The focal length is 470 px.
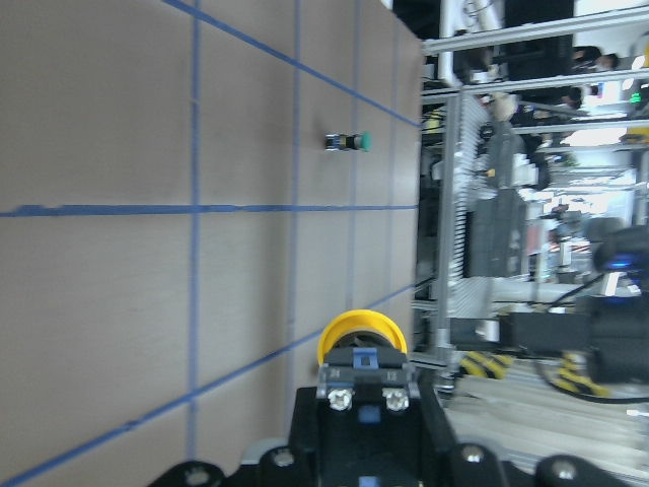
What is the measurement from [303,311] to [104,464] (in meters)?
0.42

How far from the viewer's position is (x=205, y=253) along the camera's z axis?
615 mm

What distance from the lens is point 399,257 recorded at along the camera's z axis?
4.366ft

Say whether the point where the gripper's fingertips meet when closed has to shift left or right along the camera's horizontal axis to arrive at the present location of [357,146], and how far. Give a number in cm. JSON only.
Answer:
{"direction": "right", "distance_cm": 4.4}

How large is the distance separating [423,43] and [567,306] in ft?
3.85

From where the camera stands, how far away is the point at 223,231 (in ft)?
2.12

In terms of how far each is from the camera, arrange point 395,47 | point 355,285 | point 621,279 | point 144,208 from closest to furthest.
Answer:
point 621,279 < point 144,208 < point 355,285 < point 395,47

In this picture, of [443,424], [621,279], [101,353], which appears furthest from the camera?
[101,353]

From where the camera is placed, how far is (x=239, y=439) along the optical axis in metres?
0.71

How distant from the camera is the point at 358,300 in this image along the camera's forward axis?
1.09m

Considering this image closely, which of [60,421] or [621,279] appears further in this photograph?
[60,421]

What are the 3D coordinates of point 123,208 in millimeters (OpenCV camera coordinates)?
(-216, -39, 499)

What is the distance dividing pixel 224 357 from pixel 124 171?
0.30m

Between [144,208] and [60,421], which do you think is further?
[144,208]

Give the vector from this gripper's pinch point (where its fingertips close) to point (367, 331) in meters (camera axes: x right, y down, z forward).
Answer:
(0.004, -0.022, 0.034)

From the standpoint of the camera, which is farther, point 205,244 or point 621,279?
point 205,244

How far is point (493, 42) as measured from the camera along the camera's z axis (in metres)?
1.27

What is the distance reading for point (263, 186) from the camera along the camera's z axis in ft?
2.38

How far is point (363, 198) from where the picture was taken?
1073mm

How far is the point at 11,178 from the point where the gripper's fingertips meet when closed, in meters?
0.38

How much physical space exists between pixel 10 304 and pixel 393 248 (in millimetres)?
991

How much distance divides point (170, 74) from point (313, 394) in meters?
0.50

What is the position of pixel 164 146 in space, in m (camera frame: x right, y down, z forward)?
(-0.189, -0.115, 0.546)

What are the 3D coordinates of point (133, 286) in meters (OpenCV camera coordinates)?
(-0.213, 0.045, 0.516)

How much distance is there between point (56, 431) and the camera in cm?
44.4

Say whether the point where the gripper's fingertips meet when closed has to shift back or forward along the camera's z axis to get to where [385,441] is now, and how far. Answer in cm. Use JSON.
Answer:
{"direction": "back", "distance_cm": 2.3}

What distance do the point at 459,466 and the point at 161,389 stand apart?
52.1 cm
